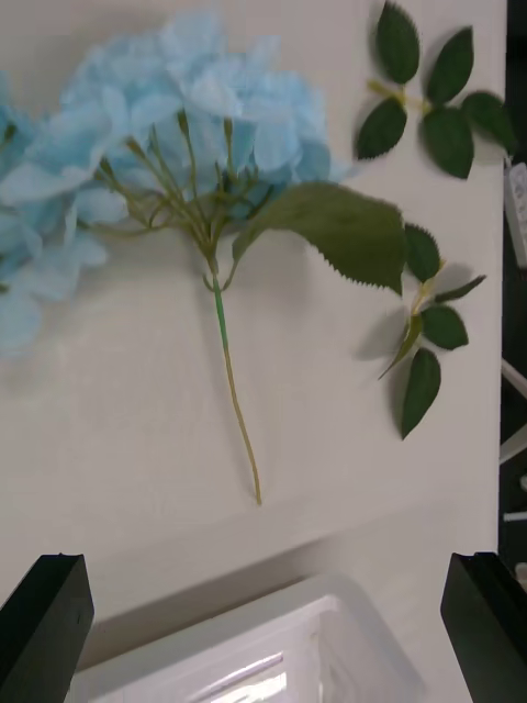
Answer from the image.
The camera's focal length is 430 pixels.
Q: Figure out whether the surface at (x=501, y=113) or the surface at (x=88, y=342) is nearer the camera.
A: the surface at (x=88, y=342)
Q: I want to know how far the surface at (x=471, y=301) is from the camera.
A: 13.7 in
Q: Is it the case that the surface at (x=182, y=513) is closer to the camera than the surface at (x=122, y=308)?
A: nope
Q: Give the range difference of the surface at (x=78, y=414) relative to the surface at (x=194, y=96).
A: 3.3 in
